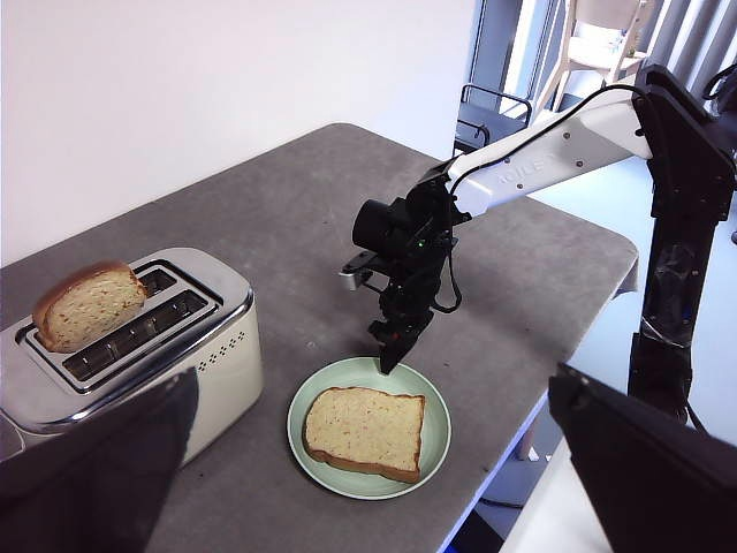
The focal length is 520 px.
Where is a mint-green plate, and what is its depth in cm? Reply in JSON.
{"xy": [359, 371], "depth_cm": 70.8}
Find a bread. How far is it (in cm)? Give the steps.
Pixel: (359, 429)
Edge pixels: (305, 424), (419, 439)
Apparent span = √((419 - 305)² + (439 - 424)²) = 115 px
Physical span ≈ 13.8 cm
Depth = focal length × physical span / apparent span = 520 × 13.8 / 115 = 62.4 cm
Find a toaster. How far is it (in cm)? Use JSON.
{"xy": [196, 323], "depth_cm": 52.6}
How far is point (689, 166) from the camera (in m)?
0.498
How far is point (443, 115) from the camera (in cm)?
174.7
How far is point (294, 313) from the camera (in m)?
0.797
